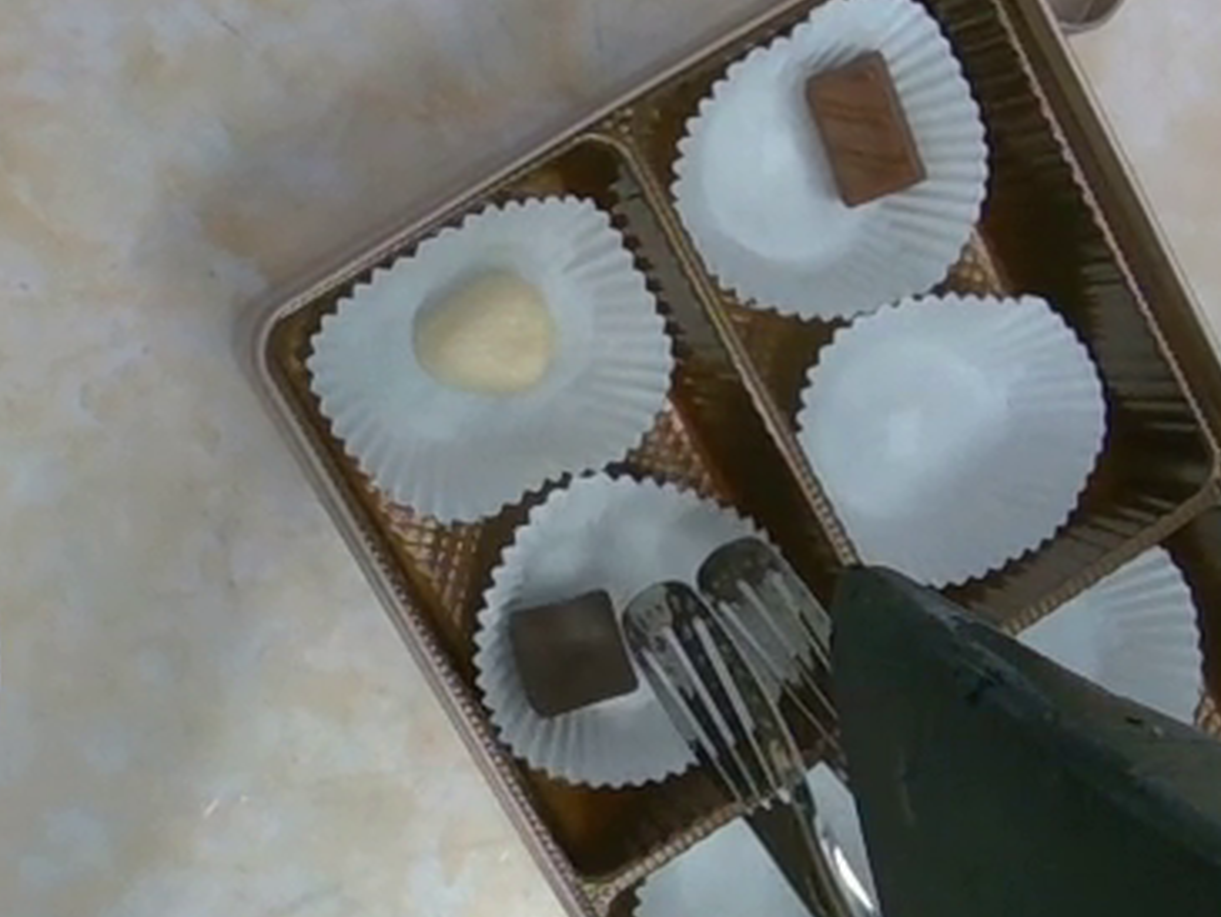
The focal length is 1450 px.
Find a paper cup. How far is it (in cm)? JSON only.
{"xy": [955, 403], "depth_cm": 37.6}
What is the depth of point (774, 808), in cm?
36.2
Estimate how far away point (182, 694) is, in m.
0.368
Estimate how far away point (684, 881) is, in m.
0.368
